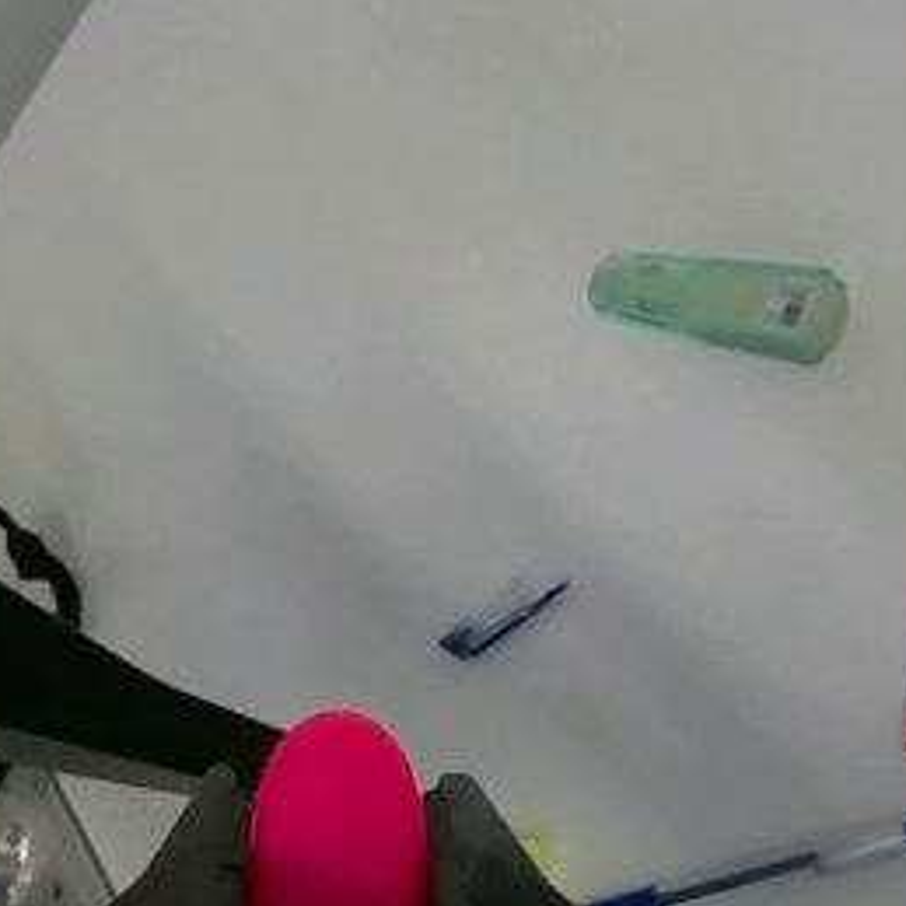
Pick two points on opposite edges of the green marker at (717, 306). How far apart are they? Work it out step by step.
True size ≈ 2.7 cm
Opposite edges: (713, 346), (723, 259)
Size in pixels = sqrt((723 - 713)^2 + (346 - 259)^2) = 88 px
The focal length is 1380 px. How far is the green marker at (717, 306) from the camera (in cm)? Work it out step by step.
Distance from the camera = focal length * true size / size in pixels = 1380 * 2.7 / 88 = 42.3 cm
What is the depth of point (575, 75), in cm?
47.9
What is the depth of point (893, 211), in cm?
40.0
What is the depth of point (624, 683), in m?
0.43
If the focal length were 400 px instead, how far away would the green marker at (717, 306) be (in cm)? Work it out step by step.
Distance from the camera = focal length * true size / size in pixels = 400 * 2.7 / 88 = 12.3 cm
